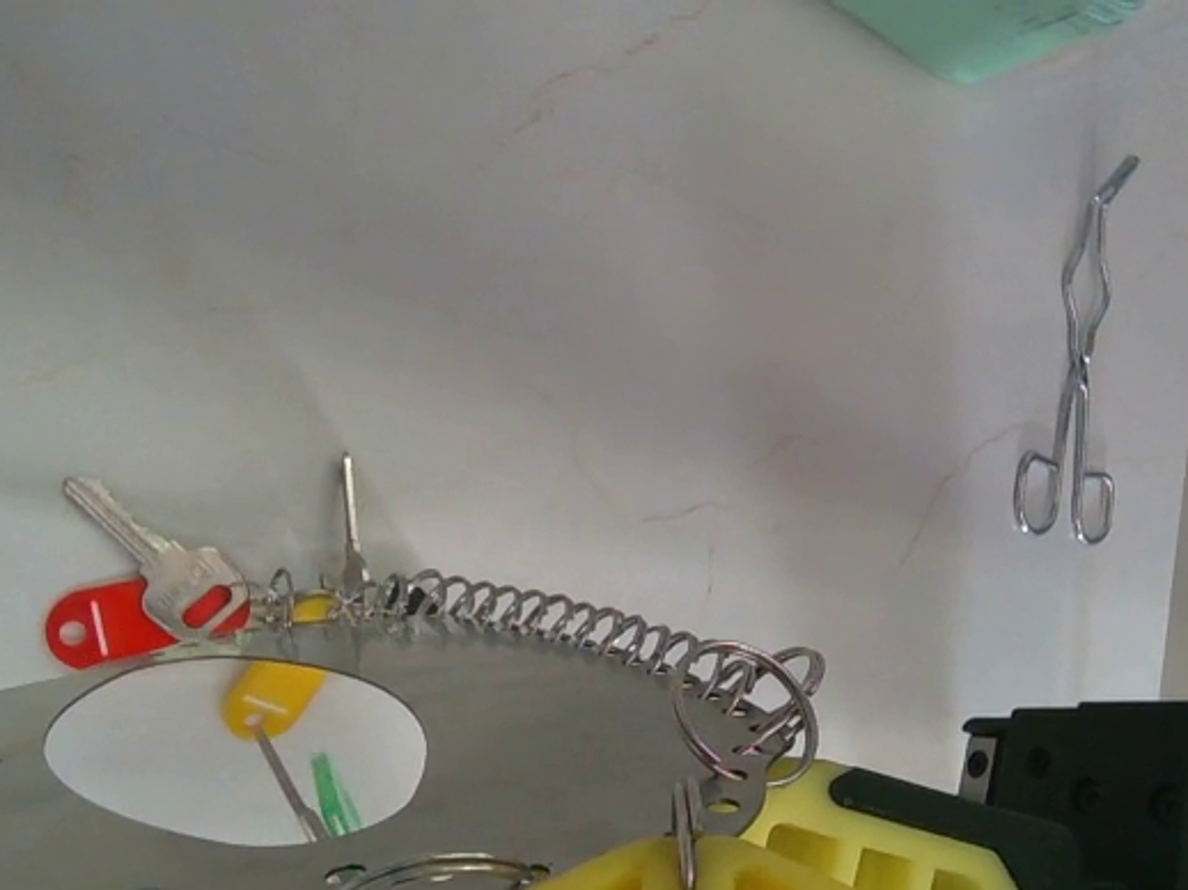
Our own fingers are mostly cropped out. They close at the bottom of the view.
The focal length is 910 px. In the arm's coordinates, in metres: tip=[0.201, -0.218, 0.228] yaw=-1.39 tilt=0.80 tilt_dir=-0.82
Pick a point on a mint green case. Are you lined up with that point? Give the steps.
Mint green case: pixel (959, 40)
Where the gripper would land if lowered vertically: (196, 653)
Error right in the image ~ 0.314 m
Error up in the image ~ 0.252 m
Image right, in the arm's axes = (cos(yaw), sin(yaw)) = (cos(-1.39), sin(-1.39)) = (0.180, -0.984)
Image up, in the arm's axes = (-sin(yaw), cos(yaw)) = (0.984, 0.180)
Move = error right * image right + error up * image up = 0.314 * (0.180, -0.984) + 0.252 * (0.984, 0.180) = (0.304, -0.264) m
Target = tip + move = (0.201, -0.218) + (0.304, -0.264) = (0.505, -0.482) m
Distance to move = sqrt(0.304**2 + (-0.264)**2) = 0.403 m
Lined up (within 0.02 m)? 0.403 >= 0.02, so no
